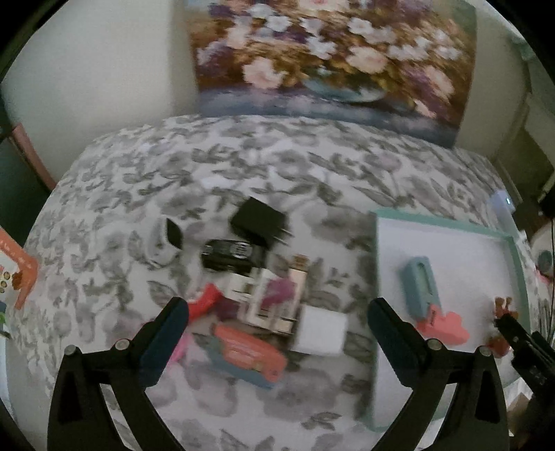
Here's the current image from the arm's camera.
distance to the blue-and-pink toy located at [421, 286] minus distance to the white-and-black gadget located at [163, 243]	-0.035 meters.
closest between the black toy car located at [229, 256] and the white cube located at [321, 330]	The white cube.
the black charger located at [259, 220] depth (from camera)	0.224 meters.
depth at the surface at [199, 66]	0.316 meters.
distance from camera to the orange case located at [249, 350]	0.161 meters.
